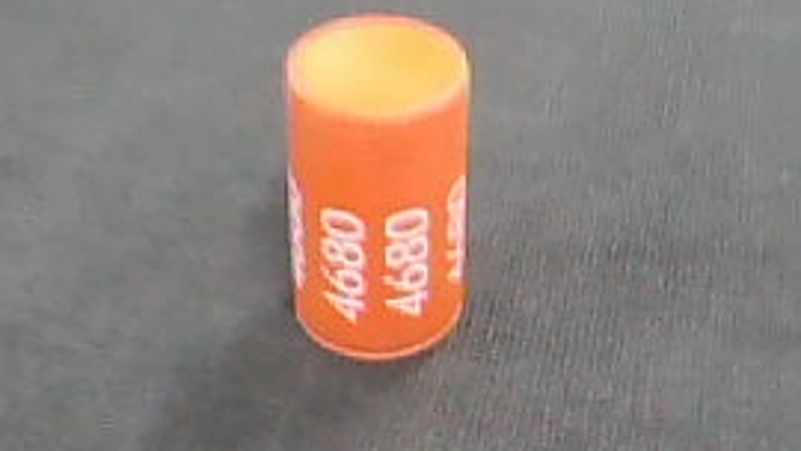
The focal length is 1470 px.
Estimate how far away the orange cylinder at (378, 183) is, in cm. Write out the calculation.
Physical span ≈ 9.0 cm
Edge pixels: (378, 16), (378, 357)
Apparent span = 357 - 16 = 341 px
Depth = focal length · physical span / apparent span = 1470 · 9.0 / 341 = 38.8 cm
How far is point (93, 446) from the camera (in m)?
0.36
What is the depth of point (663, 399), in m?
0.38
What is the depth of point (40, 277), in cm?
41.4
